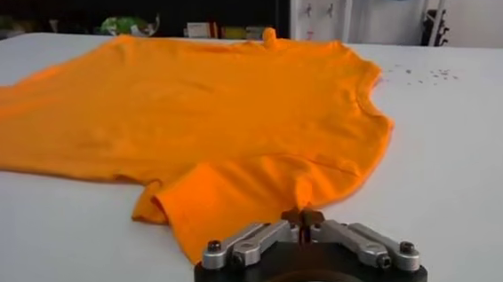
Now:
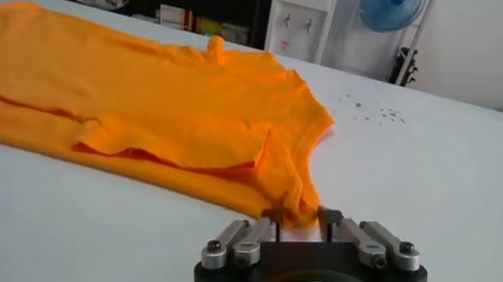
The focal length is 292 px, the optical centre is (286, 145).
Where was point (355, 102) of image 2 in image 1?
[404, 70]
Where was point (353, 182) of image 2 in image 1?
[426, 135]
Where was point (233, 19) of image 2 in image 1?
[255, 21]
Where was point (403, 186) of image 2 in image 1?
[473, 132]
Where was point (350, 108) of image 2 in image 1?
[401, 76]
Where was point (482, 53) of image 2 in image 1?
out of view
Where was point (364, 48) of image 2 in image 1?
[389, 20]
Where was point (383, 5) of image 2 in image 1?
out of view
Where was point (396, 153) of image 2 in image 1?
[458, 106]
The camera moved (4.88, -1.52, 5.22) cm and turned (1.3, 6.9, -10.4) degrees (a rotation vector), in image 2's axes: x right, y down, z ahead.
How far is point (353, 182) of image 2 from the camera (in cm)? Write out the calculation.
Same point in image 1: (426, 135)
Lens distortion: small
With the camera's turn undone = (426, 135) rotated by (-1.3, -6.9, 10.4) degrees = (384, 163)
Parallax in x = 384 - 353 = 31 px
Pixels from centre = 384 - 286 = 98 px
Depth = (focal length × move right - pixels from centre × move ahead) / parallax = (292 × 4.88 - 98 × 5.22) / 31 = (1424.96 - 511.56) / 31 = 913.4 / 31 = 29.5 cm
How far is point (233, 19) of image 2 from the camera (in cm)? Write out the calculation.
Same point in image 1: (255, 21)
Lens distortion: small
With the camera's turn undone = (255, 21) rotated by (-1.3, -6.9, 10.4) degrees = (242, 20)
Parallax in x = 242 - 233 = 9 px, too small to triangulate
Estimated depth ≈ 176.9 cm
